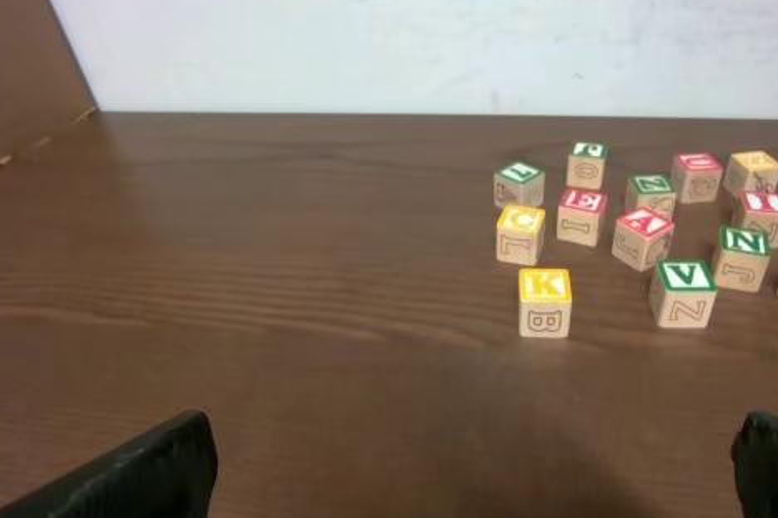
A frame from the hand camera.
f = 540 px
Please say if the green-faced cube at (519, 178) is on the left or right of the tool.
Horizontally, the green-faced cube at (519, 178) is offset from the gripper to the right.
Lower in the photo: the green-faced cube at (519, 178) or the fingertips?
The fingertips are lower in the photo.
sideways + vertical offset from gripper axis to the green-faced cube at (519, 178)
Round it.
The alignment correction needed for the green-faced cube at (519, 178) in the gripper frame is 4 cm to the right and 6 cm down.
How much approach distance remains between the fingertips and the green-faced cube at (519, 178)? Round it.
Along the gripper's pointing direction, the green-faced cube at (519, 178) lies ahead of the fingertips by 34 cm.
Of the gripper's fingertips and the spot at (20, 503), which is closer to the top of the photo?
The gripper's fingertips are closer to the top edge than the spot at (20, 503).
